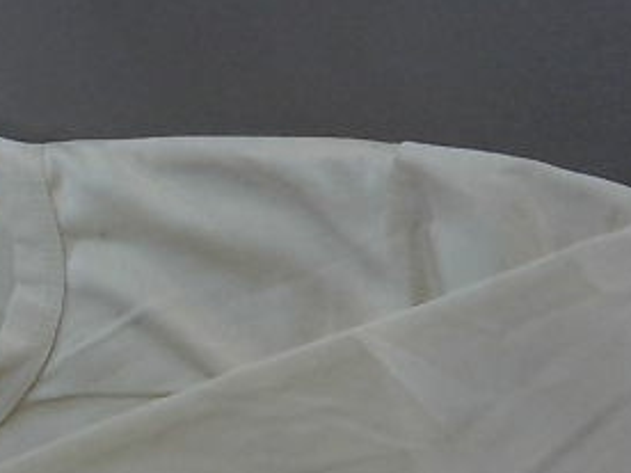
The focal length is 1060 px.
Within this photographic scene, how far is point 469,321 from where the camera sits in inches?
10.90

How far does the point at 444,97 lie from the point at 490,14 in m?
0.025

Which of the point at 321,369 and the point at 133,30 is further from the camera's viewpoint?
the point at 133,30

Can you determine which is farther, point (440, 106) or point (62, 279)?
point (62, 279)

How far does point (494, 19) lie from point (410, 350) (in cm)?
9.1

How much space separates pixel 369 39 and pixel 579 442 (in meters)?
0.121

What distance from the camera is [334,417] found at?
0.955ft

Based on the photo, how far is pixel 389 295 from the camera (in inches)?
11.31

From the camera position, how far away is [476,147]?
28.7cm

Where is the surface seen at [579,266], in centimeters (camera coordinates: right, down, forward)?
(6.6, 0.7, 26.8)

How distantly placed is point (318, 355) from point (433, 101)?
7.6 centimetres

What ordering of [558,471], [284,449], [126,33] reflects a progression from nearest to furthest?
[558,471], [284,449], [126,33]

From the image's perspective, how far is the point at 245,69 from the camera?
0.306m

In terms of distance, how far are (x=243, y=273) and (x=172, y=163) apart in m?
0.039

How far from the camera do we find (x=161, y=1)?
31.4cm

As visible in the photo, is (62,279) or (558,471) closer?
(558,471)

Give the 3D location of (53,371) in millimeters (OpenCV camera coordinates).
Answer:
(-82, 42, 327)

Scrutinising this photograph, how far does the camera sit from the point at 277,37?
0.994ft

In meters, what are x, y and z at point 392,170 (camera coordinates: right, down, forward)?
(0.020, -0.018, 0.285)

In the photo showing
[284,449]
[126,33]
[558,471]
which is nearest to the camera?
[558,471]

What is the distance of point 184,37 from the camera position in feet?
1.024

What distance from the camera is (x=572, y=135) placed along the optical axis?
0.280 m

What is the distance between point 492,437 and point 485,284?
0.039m
